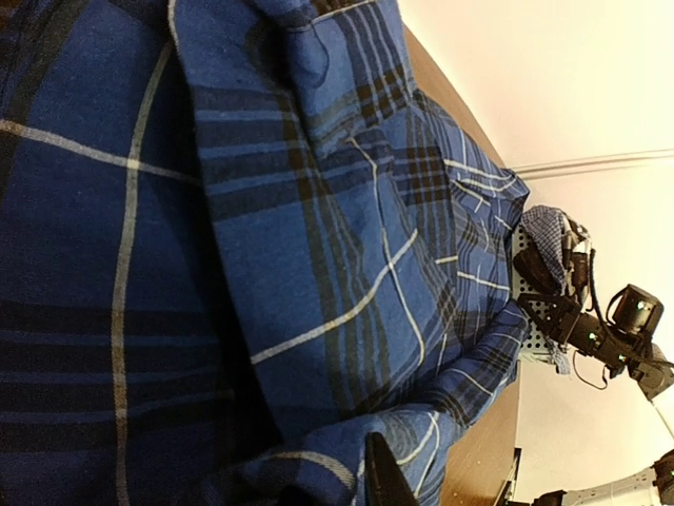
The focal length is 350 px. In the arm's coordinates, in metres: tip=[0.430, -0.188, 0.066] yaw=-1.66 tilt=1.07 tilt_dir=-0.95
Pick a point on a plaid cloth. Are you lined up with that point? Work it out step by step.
Plaid cloth: at (256, 236)
Where the gripper would land, going straight down: (275, 428)
Error right in the picture: about -0.020 m
Error up in the picture: about 0.062 m
Picture right, in the arm's axes = (cos(yaw), sin(yaw)) = (cos(-1.66), sin(-1.66)) = (-0.089, -0.996)
Picture up, in the arm's axes = (-sin(yaw), cos(yaw)) = (0.996, -0.089)
Move = error right * picture right + error up * picture up = -0.020 * (-0.089, -0.996) + 0.062 * (0.996, -0.089) = (0.064, 0.014) m
Goal = tip + move = (0.430, -0.188) + (0.064, 0.014) = (0.494, -0.174) m
Length of the move = sqrt(0.064^2 + 0.014^2) = 0.066 m
Lined up (within 0.02 m)? 0.066 >= 0.02, so no
